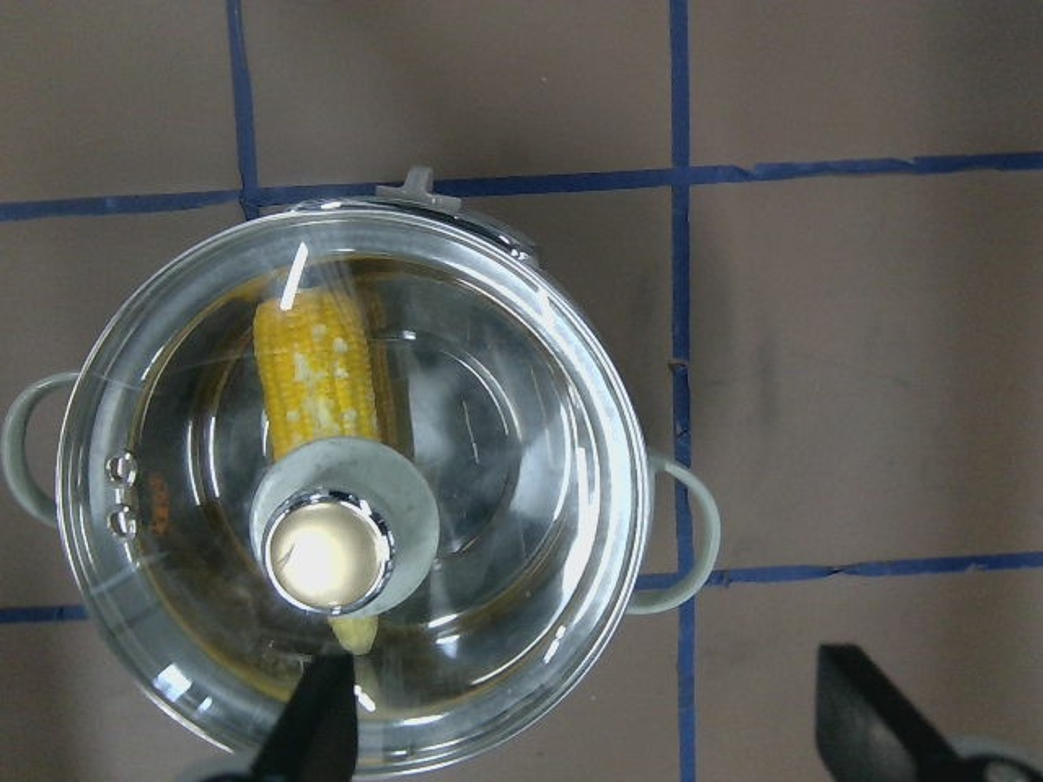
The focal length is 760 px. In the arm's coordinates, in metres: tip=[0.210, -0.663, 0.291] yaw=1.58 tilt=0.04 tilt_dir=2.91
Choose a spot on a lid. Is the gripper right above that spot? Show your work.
Lid: pixel (489, 473)
Going straight down, the gripper lands at: (545, 470)
Gap right in the picture ≈ -0.029 m
Gap up in the picture ≈ -0.002 m
Picture right, in the arm's axes = (cos(yaw), sin(yaw)) = (cos(1.58), sin(1.58)) = (-0.009, 1.000)
Picture up, in the arm's axes = (-sin(yaw), cos(yaw)) = (-1.000, -0.009)
Move = gap right × picture right + gap up × picture up = -0.029 × (-0.009, 1.000) + (-0.002) × (-1.000, -0.009) = (0.002, -0.029) m
Goal = tip + move = (0.210, -0.663) + (0.002, -0.029) = (0.212, -0.692) m
Length of the move = √(0.002² + (-0.029)²) = 0.029 m
Lined up (within 0.02 m)? 0.029 ≥ 0.02, so no
